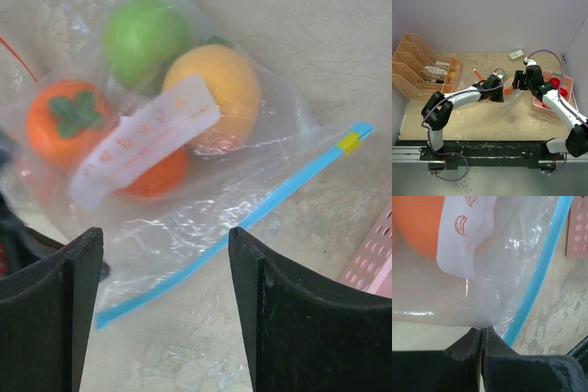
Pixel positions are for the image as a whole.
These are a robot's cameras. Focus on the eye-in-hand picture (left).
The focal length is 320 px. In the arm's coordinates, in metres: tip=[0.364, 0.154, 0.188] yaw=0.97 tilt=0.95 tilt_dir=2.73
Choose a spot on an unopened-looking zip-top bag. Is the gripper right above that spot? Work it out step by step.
Unopened-looking zip-top bag: at (171, 221)
Where the gripper would land: (213, 221)
Offset right in the image ≈ -0.041 m
Offset up in the image ≈ 0.000 m
Image right, in the arm's axes = (cos(yaw), sin(yaw)) = (cos(0.97), sin(0.97)) = (0.565, 0.825)
Image up, in the arm's axes = (-sin(yaw), cos(yaw)) = (-0.825, 0.565)
Move = offset right × image right + offset up × image up = -0.041 × (0.565, 0.825) + 0.000 × (-0.825, 0.565) = (-0.023, -0.034) m
Target = tip + move = (0.364, 0.154) + (-0.023, -0.034) = (0.341, 0.120) m
Length of the move = √((-0.023)² + (-0.034)²) = 0.041 m
Lined up (within 0.02 m)? 0.041 ≥ 0.02, so no
